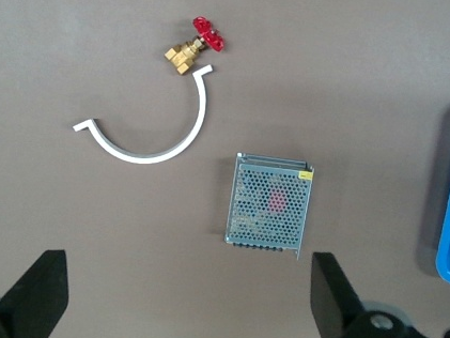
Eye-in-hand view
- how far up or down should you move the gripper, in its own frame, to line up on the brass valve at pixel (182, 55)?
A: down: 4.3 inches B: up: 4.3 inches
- B
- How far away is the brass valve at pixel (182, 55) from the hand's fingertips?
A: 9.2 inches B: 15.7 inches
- B
